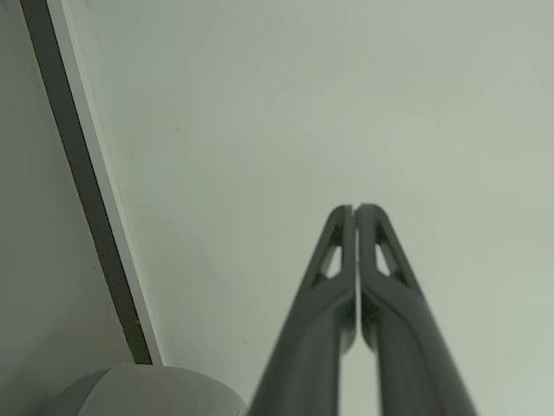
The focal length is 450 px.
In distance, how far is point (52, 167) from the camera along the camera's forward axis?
2.461ft

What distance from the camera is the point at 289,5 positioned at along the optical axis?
0.595 metres

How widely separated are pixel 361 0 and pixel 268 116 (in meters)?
0.216

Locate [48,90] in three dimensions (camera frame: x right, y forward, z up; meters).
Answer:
(-0.342, 0.714, 0.178)

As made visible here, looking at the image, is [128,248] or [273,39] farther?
[128,248]

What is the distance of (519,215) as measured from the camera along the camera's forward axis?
2.260 ft

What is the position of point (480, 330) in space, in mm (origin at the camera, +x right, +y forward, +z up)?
(393, 820, -240)

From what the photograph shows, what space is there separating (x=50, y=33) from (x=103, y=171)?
220 millimetres

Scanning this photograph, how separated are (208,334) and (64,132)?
0.459 metres

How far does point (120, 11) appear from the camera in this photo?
25.19 inches

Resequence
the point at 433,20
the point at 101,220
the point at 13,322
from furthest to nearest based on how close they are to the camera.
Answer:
the point at 101,220 → the point at 13,322 → the point at 433,20

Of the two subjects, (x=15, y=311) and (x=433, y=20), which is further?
(x=15, y=311)

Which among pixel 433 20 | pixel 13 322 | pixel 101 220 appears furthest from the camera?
pixel 101 220

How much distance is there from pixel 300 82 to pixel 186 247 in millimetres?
368

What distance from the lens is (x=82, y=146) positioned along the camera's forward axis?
746mm

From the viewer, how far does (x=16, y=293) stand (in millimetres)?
697

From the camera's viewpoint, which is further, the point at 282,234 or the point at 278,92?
the point at 282,234

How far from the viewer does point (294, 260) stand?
0.805 metres

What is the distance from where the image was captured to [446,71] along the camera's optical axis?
1.965 ft

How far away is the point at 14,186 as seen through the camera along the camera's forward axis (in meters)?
0.680

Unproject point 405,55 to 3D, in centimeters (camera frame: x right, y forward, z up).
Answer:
(18.1, 59.9, 21.7)

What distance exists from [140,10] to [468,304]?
730 mm

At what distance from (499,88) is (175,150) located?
508mm
